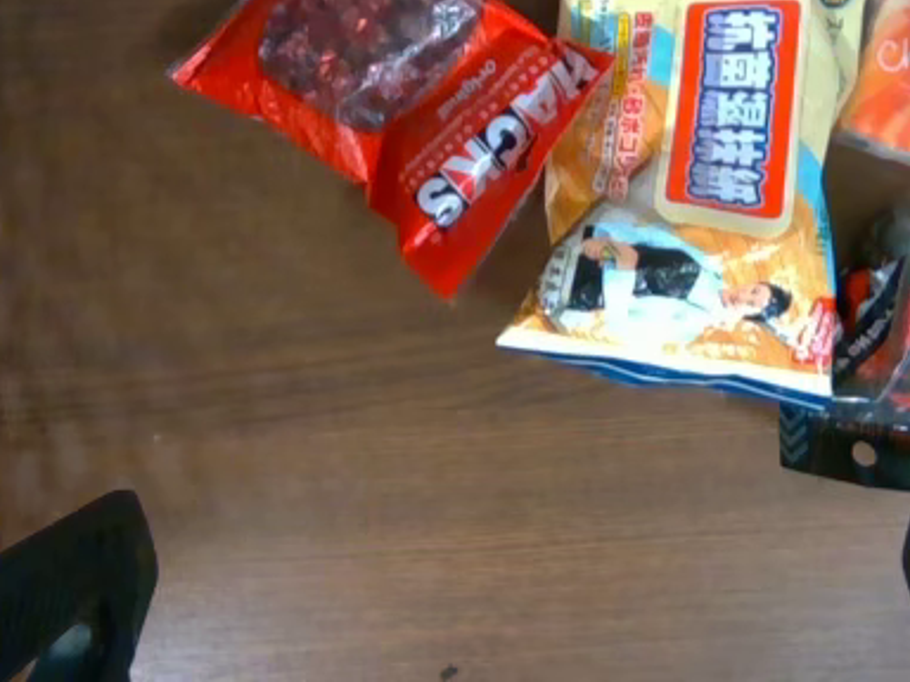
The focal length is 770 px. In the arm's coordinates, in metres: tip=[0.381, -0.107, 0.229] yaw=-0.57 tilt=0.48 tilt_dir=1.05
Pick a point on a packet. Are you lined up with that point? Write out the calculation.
Packet: at (368, 53)
Going straight down, the gripper lands at: (544, 359)
Offset right in the image ≈ -0.071 m
Offset up in the image ≈ 0.118 m
Image right, in the arm's axes = (cos(yaw), sin(yaw)) = (cos(-0.57), sin(-0.57)) = (0.842, -0.540)
Image up, in the arm's axes = (-sin(yaw), cos(yaw)) = (0.540, 0.842)
Move = offset right × image right + offset up × image up = -0.071 × (0.842, -0.540) + 0.118 × (0.540, 0.842) = (0.004, 0.138) m
New position = tip + move = (0.381, -0.107) + (0.004, 0.138) = (0.385, 0.031) m
Distance to move = √(0.004² + 0.138²) = 0.138 m
Lined up (within 0.02 m)? 0.138 ≥ 0.02, so no
